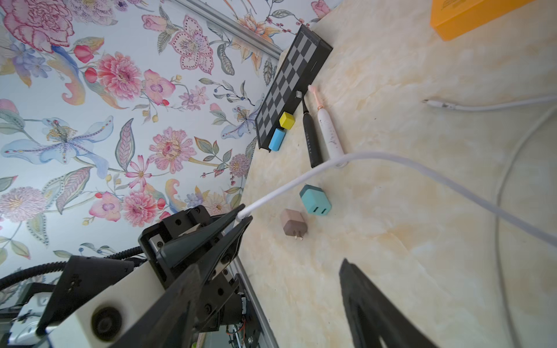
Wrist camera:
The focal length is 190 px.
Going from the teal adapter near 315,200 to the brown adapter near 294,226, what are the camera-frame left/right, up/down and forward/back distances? left by 1.2 in / down by 2.0 in / forward by 1.6 in
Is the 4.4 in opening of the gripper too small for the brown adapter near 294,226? no
